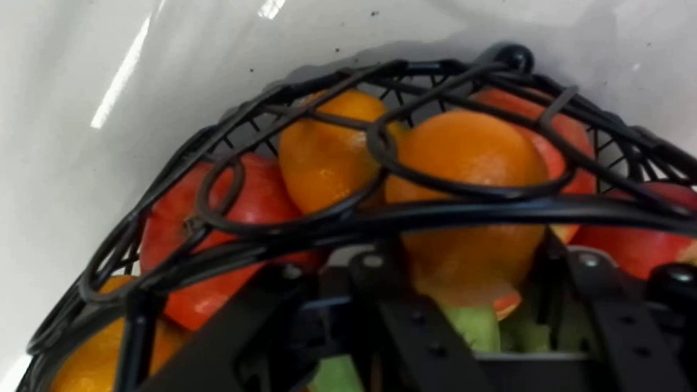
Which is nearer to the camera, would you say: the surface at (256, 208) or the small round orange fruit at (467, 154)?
the small round orange fruit at (467, 154)
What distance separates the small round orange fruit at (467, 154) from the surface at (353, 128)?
approx. 3.3 cm
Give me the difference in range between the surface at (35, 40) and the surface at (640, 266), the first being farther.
approx. 3.0 cm
